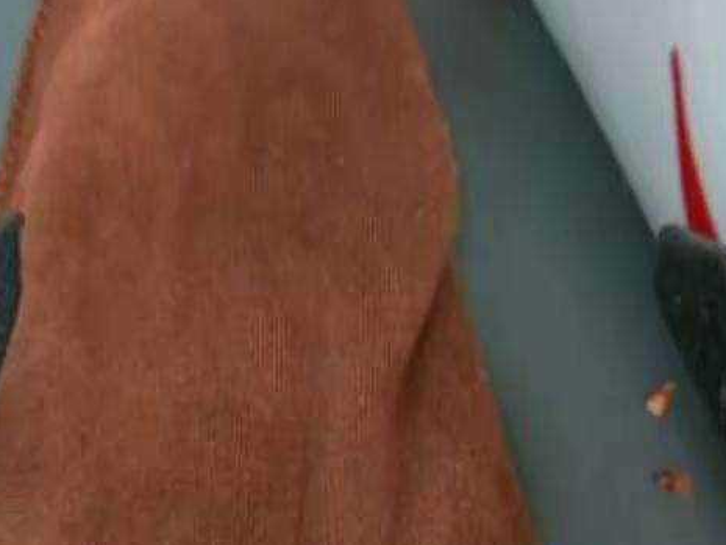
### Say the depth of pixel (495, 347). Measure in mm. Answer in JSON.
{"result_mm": 201}

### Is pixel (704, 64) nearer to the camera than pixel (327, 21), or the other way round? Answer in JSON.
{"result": "pixel (704, 64)"}

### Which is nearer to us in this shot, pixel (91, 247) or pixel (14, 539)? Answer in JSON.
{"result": "pixel (14, 539)"}

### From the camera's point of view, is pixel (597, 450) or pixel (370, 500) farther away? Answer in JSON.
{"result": "pixel (597, 450)"}

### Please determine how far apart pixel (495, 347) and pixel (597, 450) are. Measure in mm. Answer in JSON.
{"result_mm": 30}

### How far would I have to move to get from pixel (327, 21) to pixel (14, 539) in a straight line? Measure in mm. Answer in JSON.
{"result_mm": 152}

